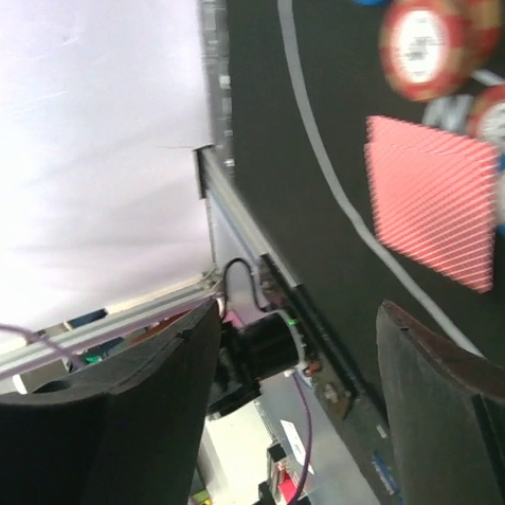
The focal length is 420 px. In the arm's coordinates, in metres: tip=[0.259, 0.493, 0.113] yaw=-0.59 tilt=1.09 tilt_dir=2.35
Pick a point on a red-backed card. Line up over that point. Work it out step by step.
Red-backed card: pixel (433, 198)
Spot straight below the gripper: (483, 237)
Gap right in the image ~ -0.034 m
Gap up in the image ~ 0.002 m
Image right, in the arm's axes = (cos(yaw), sin(yaw)) = (cos(-0.59), sin(-0.59)) = (0.831, -0.556)
Image up, in the arm's axes = (-sin(yaw), cos(yaw)) = (0.556, 0.831)
Move = gap right * image right + gap up * image up = -0.034 * (0.831, -0.556) + 0.002 * (0.556, 0.831) = (-0.027, 0.021) m
New position = tip + move = (0.259, 0.493) + (-0.027, 0.021) = (0.232, 0.514) m
Distance to move = sqrt((-0.027)**2 + 0.021**2) = 0.034 m
Lined up before the move (within 0.02 m)? 0.034 >= 0.02, so no
